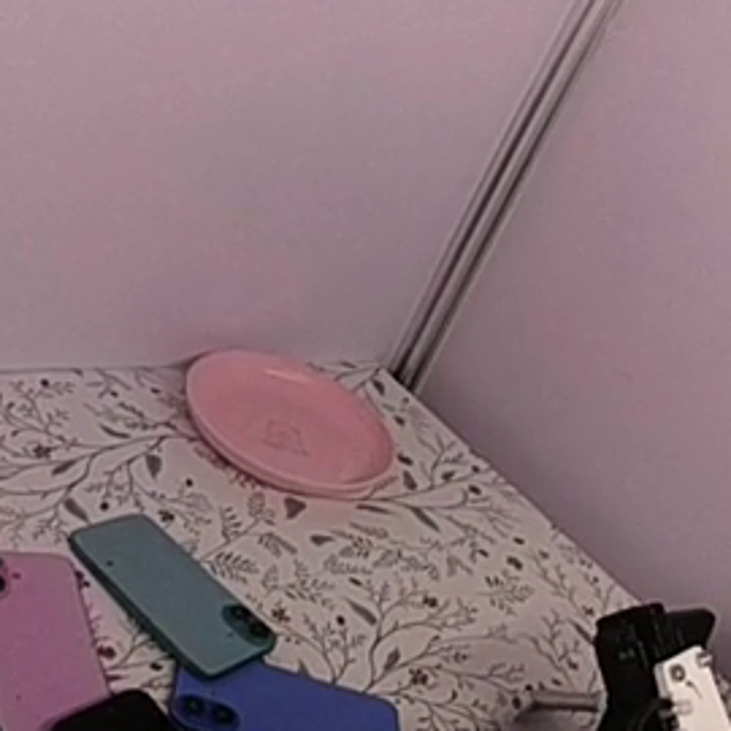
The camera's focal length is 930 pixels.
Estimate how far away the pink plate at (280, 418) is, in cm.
81.7
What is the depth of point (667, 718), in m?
0.328
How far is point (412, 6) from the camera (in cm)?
76.5
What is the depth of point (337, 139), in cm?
80.2
